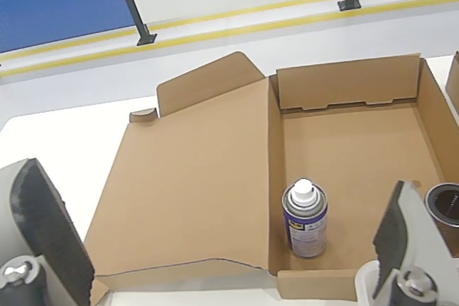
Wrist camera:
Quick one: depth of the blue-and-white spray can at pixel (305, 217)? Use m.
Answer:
0.325 meters
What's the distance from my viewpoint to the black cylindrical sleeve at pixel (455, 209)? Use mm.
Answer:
331 millimeters
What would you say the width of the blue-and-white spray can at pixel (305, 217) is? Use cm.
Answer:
4.0 centimeters
